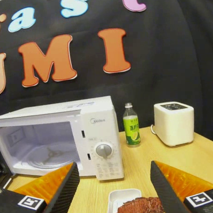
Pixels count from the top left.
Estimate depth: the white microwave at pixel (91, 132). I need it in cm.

About 35.3 cm from the camera.

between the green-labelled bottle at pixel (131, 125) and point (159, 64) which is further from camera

Point (159, 64) is the more distant one.

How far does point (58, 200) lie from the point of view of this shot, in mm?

The camera is 84 mm from point (58, 200).

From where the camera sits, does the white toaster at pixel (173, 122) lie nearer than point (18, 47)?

Yep

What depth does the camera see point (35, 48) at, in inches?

Somewhere near 31.6 in.

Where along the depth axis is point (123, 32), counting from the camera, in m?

The camera is 0.824 m from point (123, 32).

